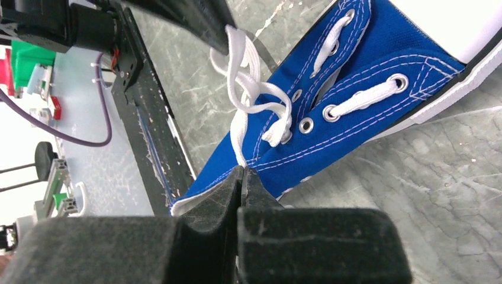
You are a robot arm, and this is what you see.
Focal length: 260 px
The shoe @ (391,57): left or right of the hand?
right
